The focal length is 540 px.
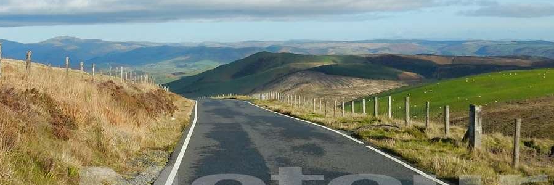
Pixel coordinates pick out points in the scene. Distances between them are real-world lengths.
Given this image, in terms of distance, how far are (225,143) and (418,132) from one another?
6533mm

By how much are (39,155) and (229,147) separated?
6312mm

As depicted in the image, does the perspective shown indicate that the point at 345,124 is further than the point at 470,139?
Yes

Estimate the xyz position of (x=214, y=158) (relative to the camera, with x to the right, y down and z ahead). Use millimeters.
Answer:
(-1402, 1482, 12248)

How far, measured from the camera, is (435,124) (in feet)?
78.9

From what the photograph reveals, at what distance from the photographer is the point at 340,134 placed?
17.8m

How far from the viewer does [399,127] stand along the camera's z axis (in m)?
19.3

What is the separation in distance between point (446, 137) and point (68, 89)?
1156 cm

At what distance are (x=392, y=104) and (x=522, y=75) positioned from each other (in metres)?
25.1

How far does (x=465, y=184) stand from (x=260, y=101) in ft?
169

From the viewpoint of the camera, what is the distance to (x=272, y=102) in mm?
54266

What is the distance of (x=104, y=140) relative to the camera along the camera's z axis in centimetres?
1207

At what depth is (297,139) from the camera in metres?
16.3

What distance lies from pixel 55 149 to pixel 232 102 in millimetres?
46059

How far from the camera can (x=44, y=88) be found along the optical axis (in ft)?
48.0

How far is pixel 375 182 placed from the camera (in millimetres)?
9115

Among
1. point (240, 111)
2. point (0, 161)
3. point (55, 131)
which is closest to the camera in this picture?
point (0, 161)

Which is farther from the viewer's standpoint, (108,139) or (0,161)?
(108,139)

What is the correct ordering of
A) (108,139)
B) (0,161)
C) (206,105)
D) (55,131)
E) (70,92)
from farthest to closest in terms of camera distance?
(206,105)
(70,92)
(108,139)
(55,131)
(0,161)

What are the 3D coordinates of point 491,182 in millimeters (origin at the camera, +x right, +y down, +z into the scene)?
(3603, 1506, 9010)

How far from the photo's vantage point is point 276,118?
27.8 meters

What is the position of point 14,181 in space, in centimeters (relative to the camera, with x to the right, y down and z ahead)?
(-342, 116, 713)
